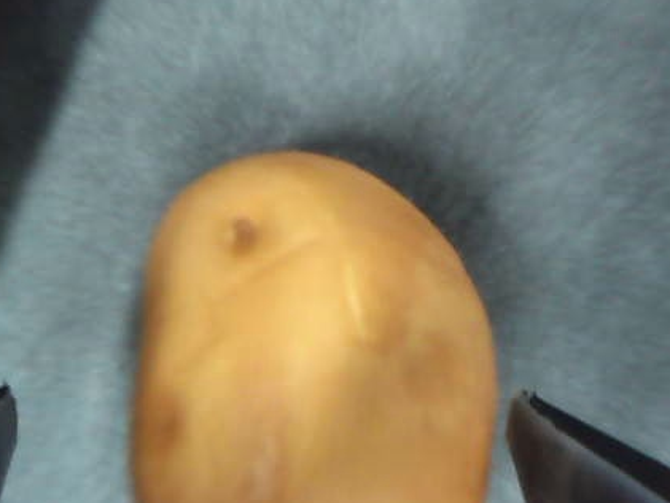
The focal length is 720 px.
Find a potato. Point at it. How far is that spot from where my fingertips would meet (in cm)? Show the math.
Where the fingertips would meet: pixel (274, 406), depth ≈ 13.4 cm
Potato: pixel (317, 386), depth ≈ 10.2 cm
Forward = object depth − fingertip depth = 10.2 − 13.4 = -3.2 cm
Right of the fingertips ≈ 0.6 cm
Down from the fingertips ≈ -0.9 cm
Straight-line distance = √(forward² + right² + down²) = √((-3.2)² + 0.6² + (-0.9)²) = 3.4 cm
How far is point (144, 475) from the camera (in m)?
0.116
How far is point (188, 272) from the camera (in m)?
0.117
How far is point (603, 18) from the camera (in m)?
0.158
